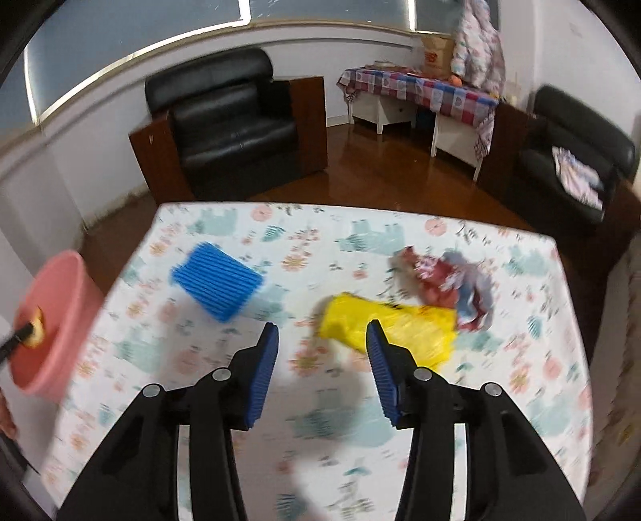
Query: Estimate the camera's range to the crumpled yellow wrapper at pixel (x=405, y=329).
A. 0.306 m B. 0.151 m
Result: B
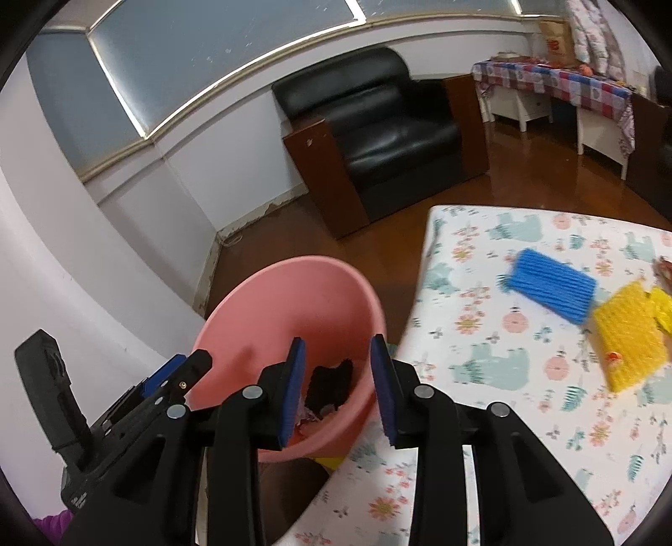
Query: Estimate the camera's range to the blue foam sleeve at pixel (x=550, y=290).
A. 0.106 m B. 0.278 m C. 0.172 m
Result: C
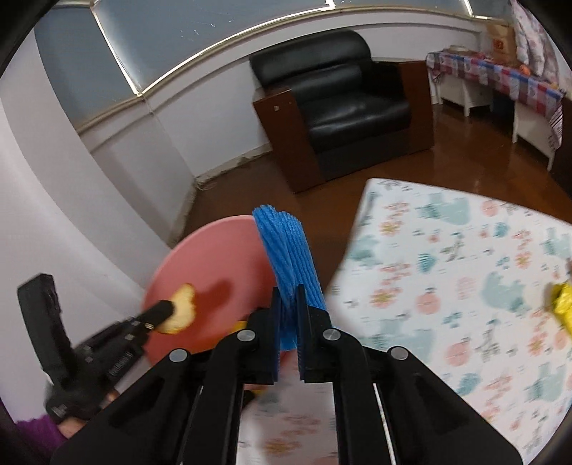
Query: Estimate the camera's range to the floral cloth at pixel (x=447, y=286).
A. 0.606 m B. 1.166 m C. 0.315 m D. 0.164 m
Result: D
